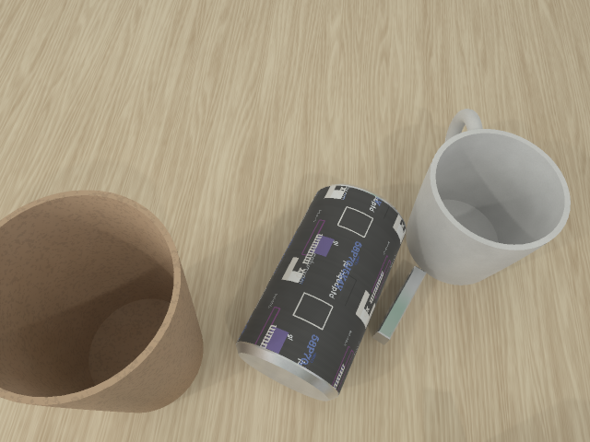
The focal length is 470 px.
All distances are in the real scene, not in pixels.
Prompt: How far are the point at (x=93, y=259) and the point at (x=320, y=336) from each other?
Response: 12.9 cm.

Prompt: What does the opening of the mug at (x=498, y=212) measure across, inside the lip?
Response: 7.8 cm.

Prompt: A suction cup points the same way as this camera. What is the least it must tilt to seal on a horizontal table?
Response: 27 deg.

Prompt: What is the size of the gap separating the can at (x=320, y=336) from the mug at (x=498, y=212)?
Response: 0.9 cm.

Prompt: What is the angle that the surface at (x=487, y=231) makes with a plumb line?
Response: 90 deg.

